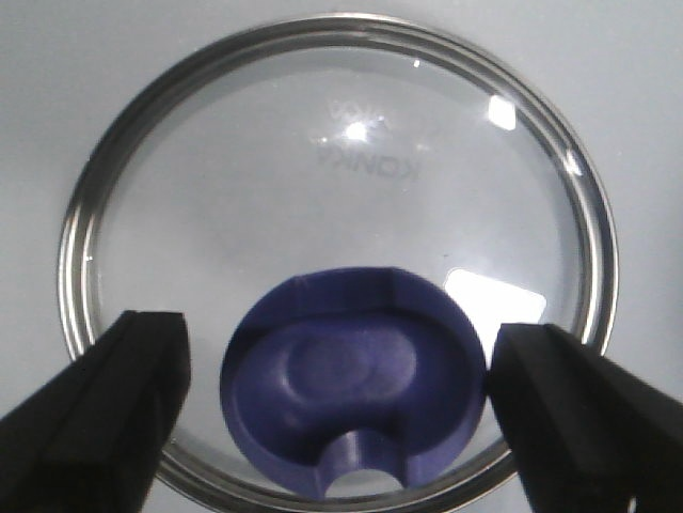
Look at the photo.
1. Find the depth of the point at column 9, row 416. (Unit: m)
0.07 m
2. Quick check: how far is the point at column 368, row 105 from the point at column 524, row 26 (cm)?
5 cm
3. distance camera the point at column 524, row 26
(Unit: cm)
16 cm
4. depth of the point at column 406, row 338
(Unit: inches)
5 in
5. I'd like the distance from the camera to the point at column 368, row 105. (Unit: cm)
16 cm
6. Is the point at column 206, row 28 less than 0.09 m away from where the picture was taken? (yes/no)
No
